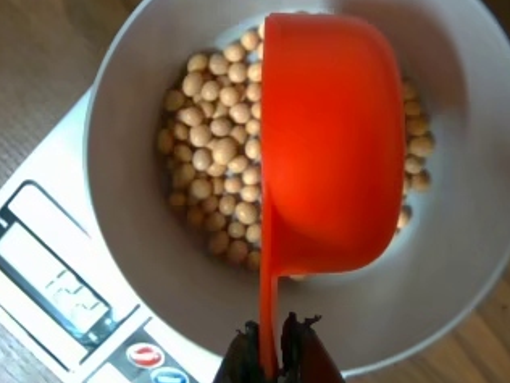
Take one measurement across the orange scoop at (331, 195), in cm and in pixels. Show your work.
Actual span ~ 2.9 cm
Opposite edges: (263, 195), (401, 195)
Span in pixels = 401 - 263 = 138 px
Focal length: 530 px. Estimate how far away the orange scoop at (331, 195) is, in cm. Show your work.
Distance from the camera = focal length * actual span / span in pixels = 530 * 2.9 / 138 = 11.1 cm
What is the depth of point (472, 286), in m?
0.14
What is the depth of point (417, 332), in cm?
14.6
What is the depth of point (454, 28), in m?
0.14
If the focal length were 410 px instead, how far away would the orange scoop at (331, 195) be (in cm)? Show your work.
Distance from the camera = focal length * actual span / span in pixels = 410 * 2.9 / 138 = 8.6 cm
